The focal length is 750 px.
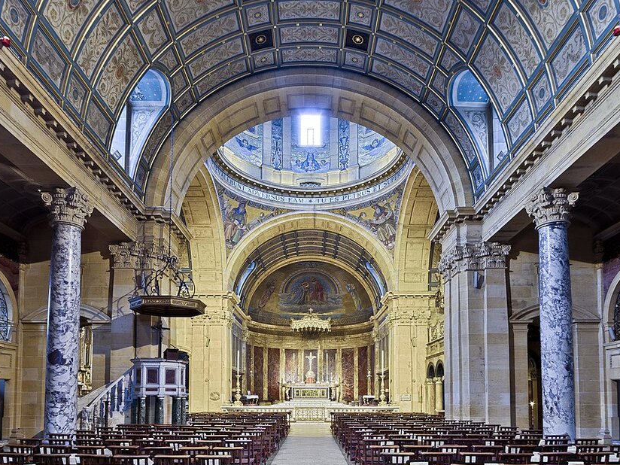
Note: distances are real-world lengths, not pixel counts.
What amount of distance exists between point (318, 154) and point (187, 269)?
11047 millimetres

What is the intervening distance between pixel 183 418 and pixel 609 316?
13391mm

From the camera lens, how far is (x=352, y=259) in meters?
48.2

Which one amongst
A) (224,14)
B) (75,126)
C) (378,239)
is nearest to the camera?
(75,126)

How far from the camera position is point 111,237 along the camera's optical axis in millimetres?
22750

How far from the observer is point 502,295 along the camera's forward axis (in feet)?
75.1

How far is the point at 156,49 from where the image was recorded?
804 inches

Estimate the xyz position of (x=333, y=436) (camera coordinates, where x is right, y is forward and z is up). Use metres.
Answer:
(0.92, 29.01, -7.88)

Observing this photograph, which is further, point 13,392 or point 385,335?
point 385,335

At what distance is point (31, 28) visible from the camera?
14817 mm

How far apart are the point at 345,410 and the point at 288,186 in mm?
12632

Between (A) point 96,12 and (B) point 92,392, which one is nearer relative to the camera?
(A) point 96,12

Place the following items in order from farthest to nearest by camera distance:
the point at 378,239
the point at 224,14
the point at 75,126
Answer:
the point at 378,239
the point at 224,14
the point at 75,126

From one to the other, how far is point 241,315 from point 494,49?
2963cm

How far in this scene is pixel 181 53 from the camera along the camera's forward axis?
70.7 feet

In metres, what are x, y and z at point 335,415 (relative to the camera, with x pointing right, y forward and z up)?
(1.09, 31.30, -7.65)

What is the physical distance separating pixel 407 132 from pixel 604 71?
1237 centimetres

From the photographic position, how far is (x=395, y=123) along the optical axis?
25.5 metres

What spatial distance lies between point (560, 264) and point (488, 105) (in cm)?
748

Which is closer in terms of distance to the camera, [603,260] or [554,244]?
[554,244]

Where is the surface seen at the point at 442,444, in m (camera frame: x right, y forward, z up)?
(2.26, 12.82, -3.62)

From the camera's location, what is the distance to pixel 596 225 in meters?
22.4

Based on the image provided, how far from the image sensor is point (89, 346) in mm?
25434
